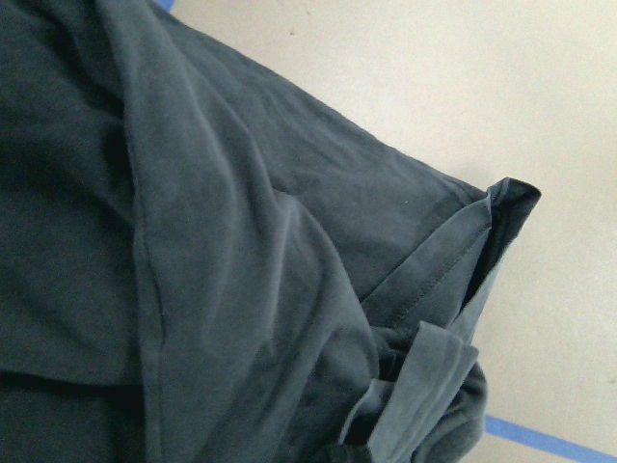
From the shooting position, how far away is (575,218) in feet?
1.081

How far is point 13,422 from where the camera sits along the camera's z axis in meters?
0.158

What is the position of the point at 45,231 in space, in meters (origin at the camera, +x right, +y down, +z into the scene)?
(-0.104, 0.000, 0.176)

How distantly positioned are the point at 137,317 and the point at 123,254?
0.026 meters

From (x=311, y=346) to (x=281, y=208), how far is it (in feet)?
0.190

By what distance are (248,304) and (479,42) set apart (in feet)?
0.929

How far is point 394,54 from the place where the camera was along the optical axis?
30.4cm

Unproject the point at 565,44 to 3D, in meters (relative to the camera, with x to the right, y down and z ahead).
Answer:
(0.215, -0.156, 0.373)

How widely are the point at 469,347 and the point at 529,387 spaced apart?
0.109 m

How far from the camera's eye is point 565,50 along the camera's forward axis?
37.1cm

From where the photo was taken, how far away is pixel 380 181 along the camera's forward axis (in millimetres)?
252

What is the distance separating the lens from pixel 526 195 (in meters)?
0.273

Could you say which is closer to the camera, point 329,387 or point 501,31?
point 329,387

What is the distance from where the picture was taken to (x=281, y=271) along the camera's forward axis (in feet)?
0.610

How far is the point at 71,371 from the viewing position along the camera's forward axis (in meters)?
0.166

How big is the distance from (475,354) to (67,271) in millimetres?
177

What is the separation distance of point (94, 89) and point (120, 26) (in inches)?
1.02

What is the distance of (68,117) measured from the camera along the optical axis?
0.553 ft

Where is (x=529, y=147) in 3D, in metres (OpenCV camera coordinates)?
(0.163, -0.061, 0.330)

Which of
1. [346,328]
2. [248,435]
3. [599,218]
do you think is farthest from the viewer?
[599,218]

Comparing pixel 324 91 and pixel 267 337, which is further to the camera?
pixel 324 91

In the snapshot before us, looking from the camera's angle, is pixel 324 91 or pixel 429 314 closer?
pixel 429 314

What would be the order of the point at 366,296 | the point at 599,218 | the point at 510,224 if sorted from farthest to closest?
the point at 599,218 → the point at 510,224 → the point at 366,296
